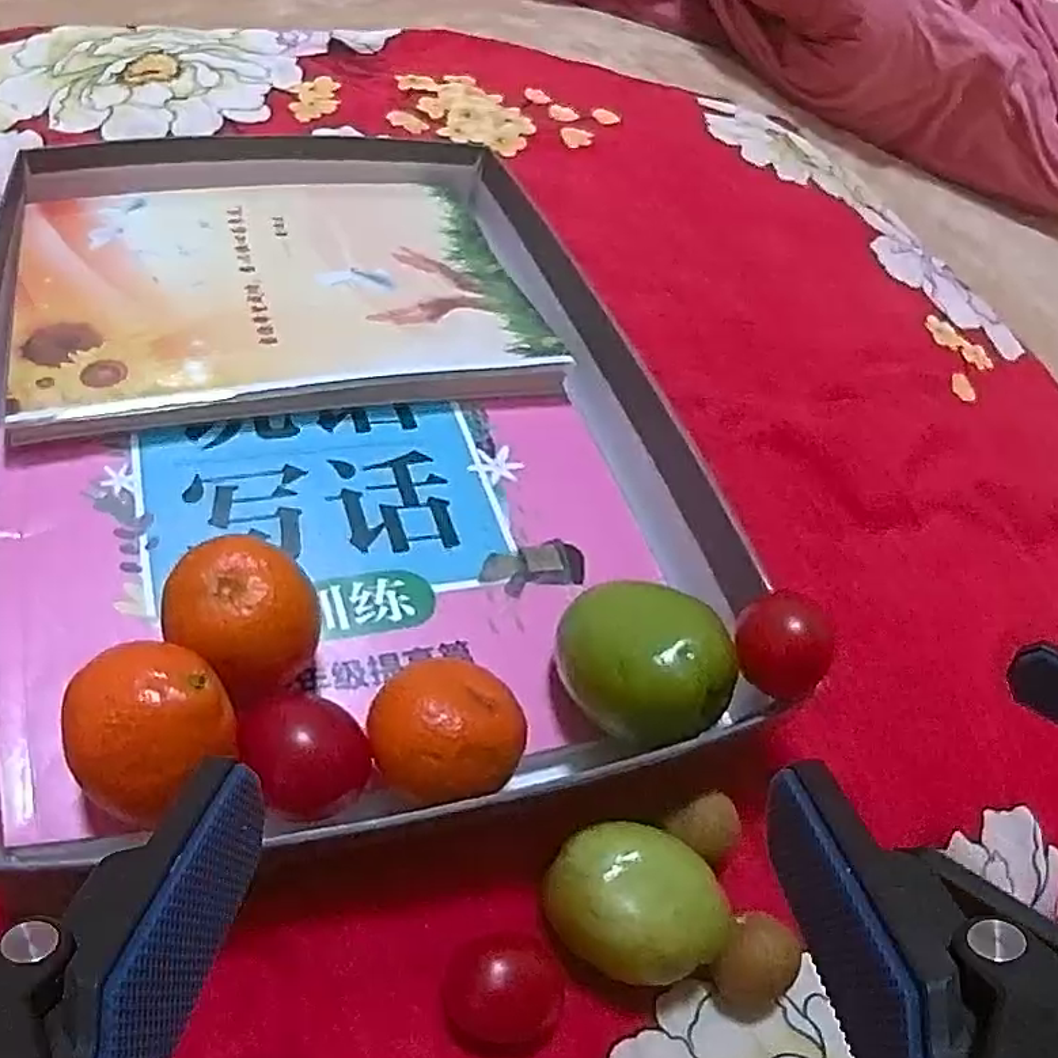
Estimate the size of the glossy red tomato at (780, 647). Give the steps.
Physical size ≈ 2.6 cm
Opposite edges: (753, 683), (813, 604)
Apparent size = √((813 − 753)² + (683 − 604)²) = 99 px
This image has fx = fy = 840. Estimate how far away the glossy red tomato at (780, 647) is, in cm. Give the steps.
Distance from the camera = focal length × physical size / apparent size = 840 × 2.6 / 99 = 22.1 cm
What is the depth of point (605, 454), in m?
0.306
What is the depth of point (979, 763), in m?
0.262
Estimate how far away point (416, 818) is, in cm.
17.4
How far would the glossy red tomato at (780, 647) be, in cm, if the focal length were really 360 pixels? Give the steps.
Distance from the camera = focal length × physical size / apparent size = 360 × 2.6 / 99 = 9.5 cm
